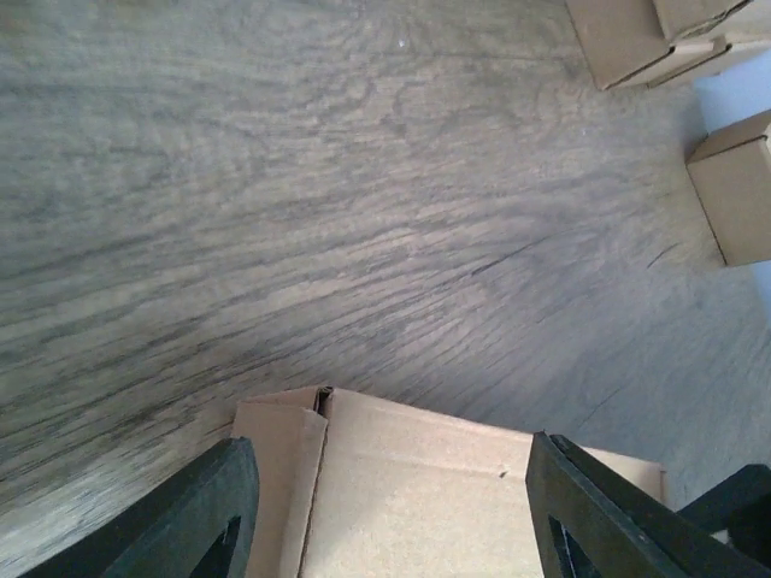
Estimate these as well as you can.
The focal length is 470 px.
Horizontal alignment with the paper box at (628, 48) requires moving which way, left or right? Answer in a sentence.
To reach the paper box at (628, 48), the hand has to go right.
Distance the end effector must still advance to draw even with the paper box at (628, 48)? Answer in a sentence.
For the fingertips to be even with the paper box at (628, 48), the arm must advance 0.300 metres.
